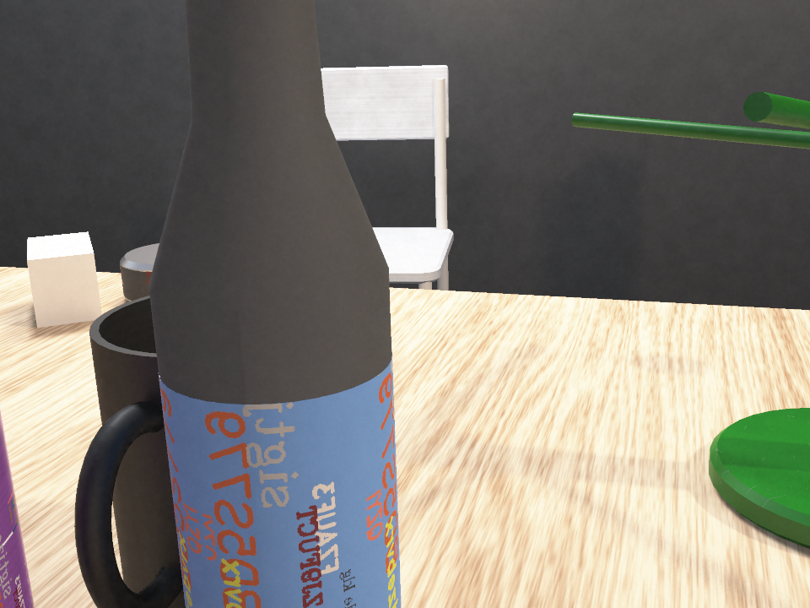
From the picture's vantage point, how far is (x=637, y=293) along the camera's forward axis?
9.632 ft

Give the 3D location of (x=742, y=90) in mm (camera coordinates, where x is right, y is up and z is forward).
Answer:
(1010, 638, 2715)

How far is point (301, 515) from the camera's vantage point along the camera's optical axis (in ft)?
0.712

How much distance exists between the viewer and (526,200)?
2896mm

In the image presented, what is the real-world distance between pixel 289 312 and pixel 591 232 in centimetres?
277.6

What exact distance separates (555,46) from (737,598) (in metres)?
2.605

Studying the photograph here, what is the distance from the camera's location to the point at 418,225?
2966 mm

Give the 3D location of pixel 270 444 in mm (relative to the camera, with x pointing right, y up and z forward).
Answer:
(-31, -33, 211)

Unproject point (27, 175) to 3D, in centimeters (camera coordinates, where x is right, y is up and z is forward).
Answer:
(-128.9, 43.9, 309.3)

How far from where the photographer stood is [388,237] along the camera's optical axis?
2158 mm

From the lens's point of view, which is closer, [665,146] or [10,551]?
[10,551]

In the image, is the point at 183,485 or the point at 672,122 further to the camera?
the point at 672,122

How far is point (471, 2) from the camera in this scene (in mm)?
2742

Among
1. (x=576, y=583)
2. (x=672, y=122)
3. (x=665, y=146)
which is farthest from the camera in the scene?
(x=665, y=146)

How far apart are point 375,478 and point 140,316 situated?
0.144m

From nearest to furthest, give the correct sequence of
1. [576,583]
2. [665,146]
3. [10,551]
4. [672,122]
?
[10,551]
[576,583]
[672,122]
[665,146]

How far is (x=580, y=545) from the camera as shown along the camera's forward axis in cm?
35.7

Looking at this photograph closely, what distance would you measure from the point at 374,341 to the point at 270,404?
0.030 metres

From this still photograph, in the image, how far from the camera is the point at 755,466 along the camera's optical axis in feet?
1.265

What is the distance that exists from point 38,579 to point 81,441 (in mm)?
126

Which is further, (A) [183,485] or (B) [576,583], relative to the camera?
(B) [576,583]

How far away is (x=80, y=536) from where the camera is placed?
0.835ft

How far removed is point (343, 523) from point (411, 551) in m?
0.142
